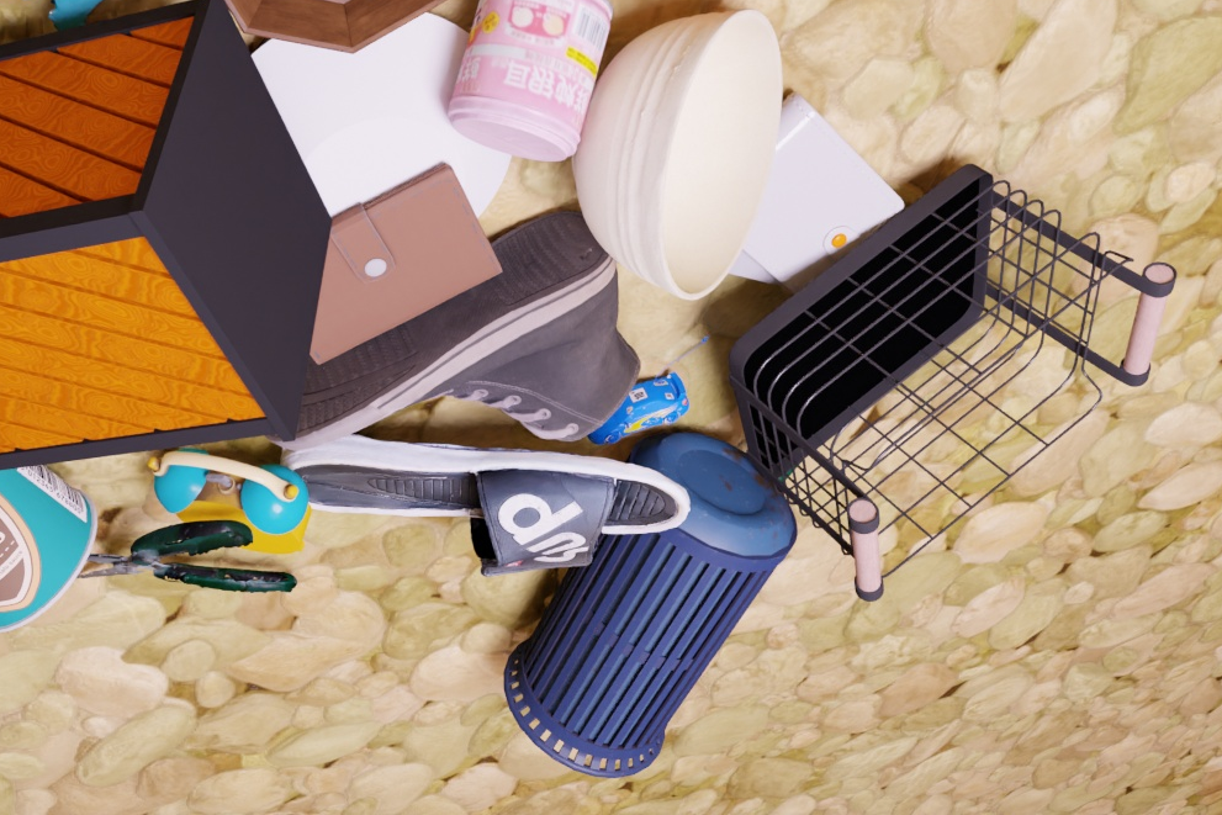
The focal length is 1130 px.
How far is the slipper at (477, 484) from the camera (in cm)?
72.6
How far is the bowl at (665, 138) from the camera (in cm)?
60.5
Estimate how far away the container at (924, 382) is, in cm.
71.4
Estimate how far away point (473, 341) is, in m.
0.644
